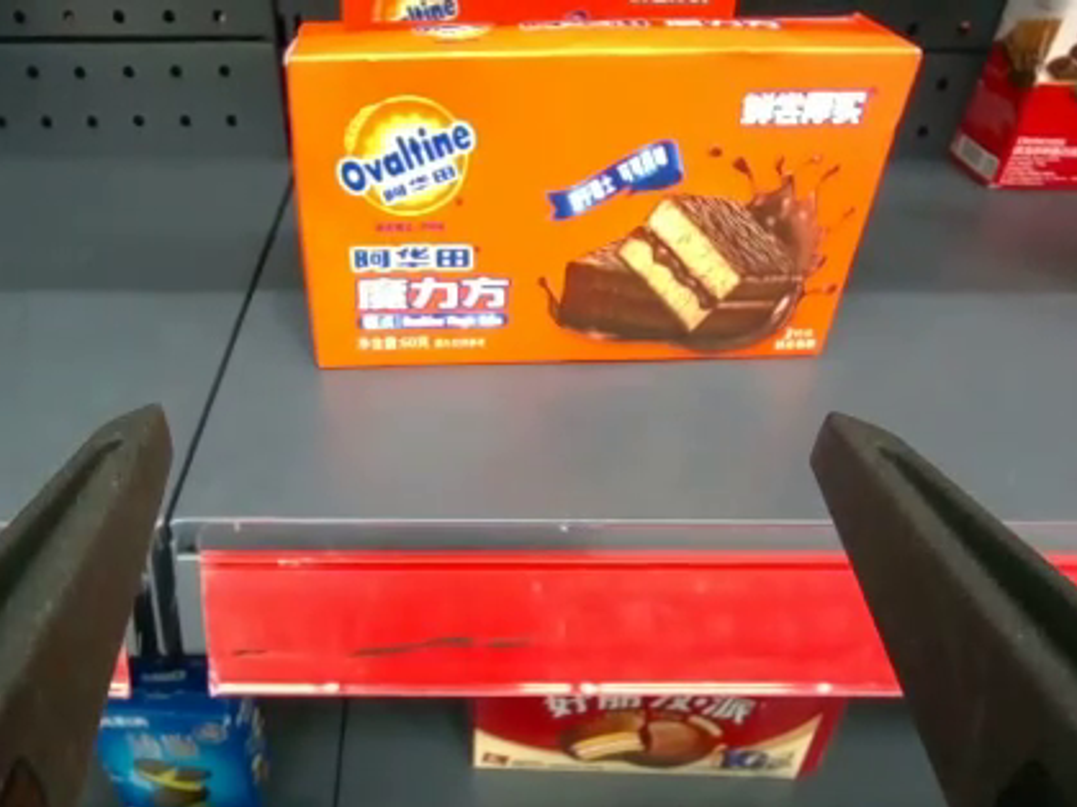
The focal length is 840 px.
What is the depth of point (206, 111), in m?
0.430
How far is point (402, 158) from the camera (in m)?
0.240
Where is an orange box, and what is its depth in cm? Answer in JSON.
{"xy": [587, 183], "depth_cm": 24.9}
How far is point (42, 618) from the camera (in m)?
0.084
